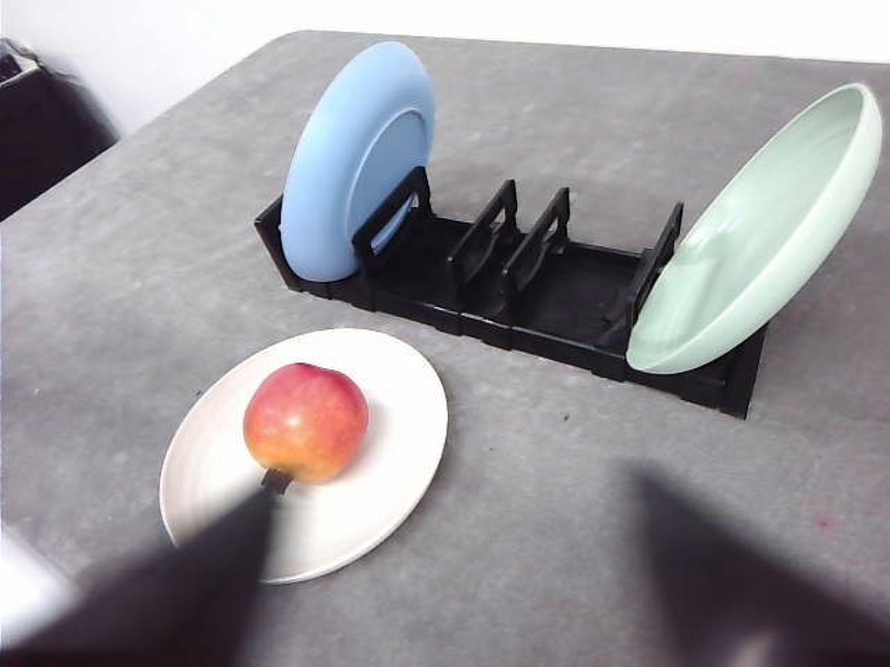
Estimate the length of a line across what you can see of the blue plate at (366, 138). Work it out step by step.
Real span: about 18.6 cm
Opposite edges: (287, 263), (419, 60)
Span in pixels = sqrt((419 - 287)^2 + (263 - 60)^2) = 242 px
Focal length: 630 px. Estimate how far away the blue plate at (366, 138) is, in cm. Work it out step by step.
Distance = focal length * real span / span in pixels = 630 * 18.6 / 242 = 48.4 cm
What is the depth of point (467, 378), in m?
0.475
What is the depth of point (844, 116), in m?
0.365
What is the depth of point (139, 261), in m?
0.667
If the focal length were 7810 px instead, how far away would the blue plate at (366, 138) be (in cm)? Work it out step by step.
Distance = focal length * real span / span in pixels = 7810 * 18.6 / 242 = 600.3 cm
